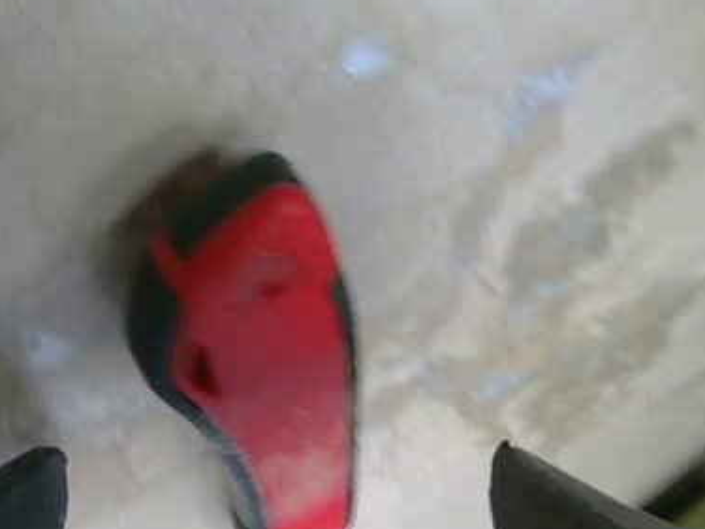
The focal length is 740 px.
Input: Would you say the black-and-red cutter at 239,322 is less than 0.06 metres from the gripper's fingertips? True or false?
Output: True
